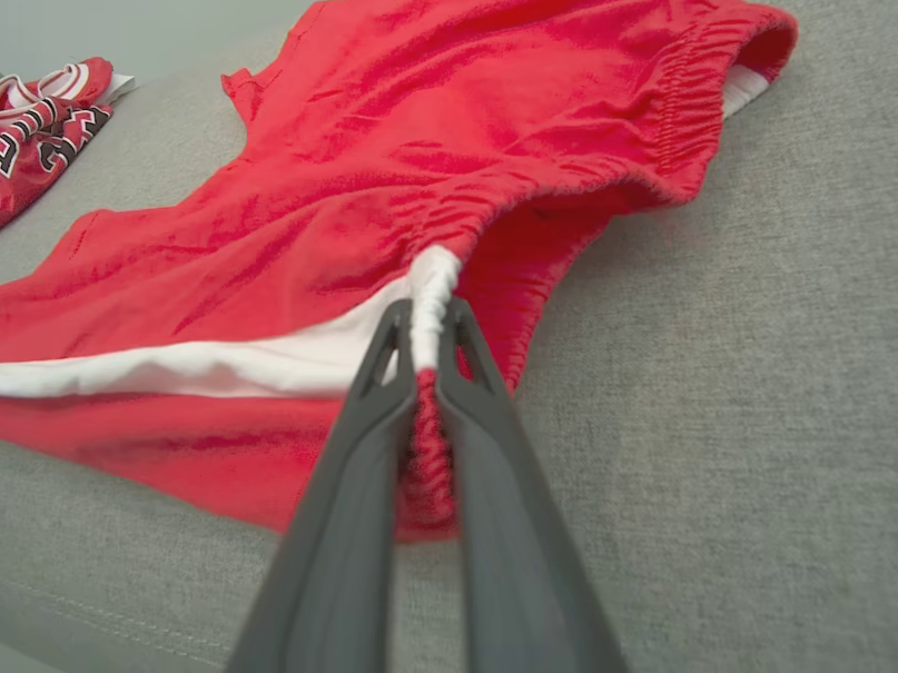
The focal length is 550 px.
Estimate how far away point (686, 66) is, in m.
0.159
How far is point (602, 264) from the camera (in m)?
0.168
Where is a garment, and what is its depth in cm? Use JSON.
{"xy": [483, 107], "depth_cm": 20.9}
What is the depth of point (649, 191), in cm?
14.2
